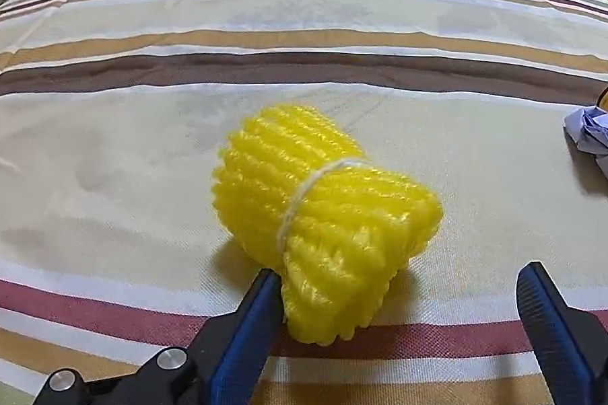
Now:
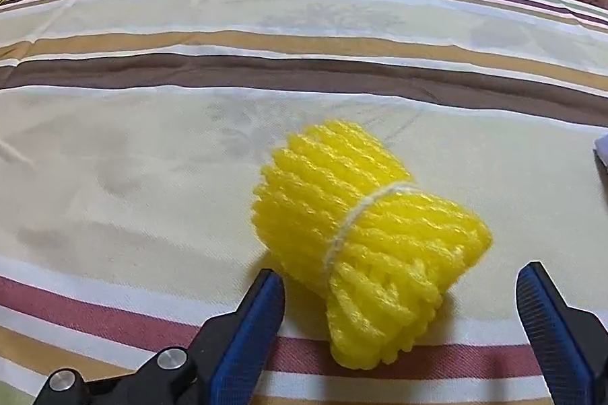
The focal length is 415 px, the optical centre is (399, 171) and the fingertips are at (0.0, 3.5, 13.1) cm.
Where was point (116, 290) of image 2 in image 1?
[93, 283]
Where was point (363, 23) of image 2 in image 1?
[331, 16]
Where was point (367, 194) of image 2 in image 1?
[317, 169]
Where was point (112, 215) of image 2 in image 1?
[89, 211]
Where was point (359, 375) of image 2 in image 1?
[317, 353]
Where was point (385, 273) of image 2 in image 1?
[332, 242]
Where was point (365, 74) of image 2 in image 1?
[331, 64]
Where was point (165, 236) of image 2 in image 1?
[138, 229]
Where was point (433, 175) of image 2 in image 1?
[399, 158]
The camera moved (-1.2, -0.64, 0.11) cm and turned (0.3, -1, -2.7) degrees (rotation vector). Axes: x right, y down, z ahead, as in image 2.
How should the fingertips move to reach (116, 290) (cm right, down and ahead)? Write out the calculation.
Match in image 1: (93, 283)
Lens distortion: too large to triangulate
Depth by eye ≈ 11.6 cm
Right of the camera ≈ -10.0 cm
Down from the camera ≈ 4.2 cm
From the fingertips = (right, down, depth) − fingertips = (-10.0, 4.2, 11.6) − (0.0, 3.5, 13.1) = (-10.0, 0.7, -1.5) cm
Between the fingers? no
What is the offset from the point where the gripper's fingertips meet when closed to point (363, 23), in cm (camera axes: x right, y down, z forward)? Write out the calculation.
Match in image 1: (331, 16)
Lens distortion: too large to triangulate
Depth by eye ≈ 25.4 cm
Right of the camera ≈ -2.3 cm
Down from the camera ≈ -9.5 cm
From the fingertips = (right, down, depth) − fingertips = (-2.3, -9.5, 25.4) − (0.0, 3.5, 13.1) = (-2.3, -13.0, 12.3) cm
Between the fingers? no
